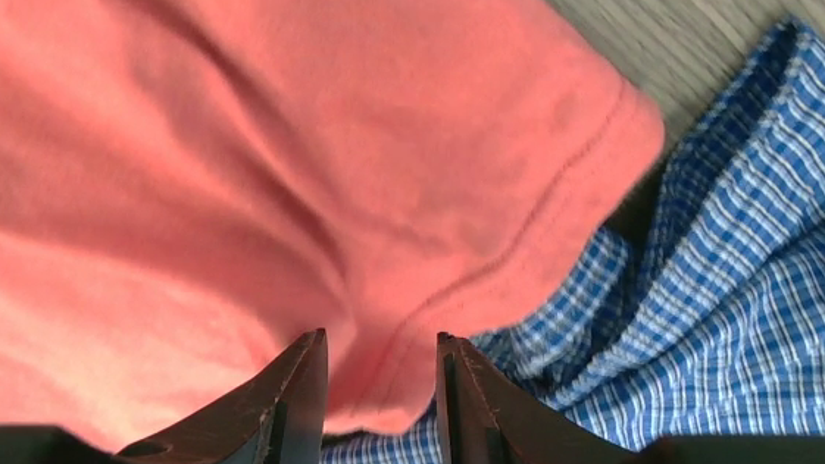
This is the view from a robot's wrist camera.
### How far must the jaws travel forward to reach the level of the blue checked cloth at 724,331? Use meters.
0.021

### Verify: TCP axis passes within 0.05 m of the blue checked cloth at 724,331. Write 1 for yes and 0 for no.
0

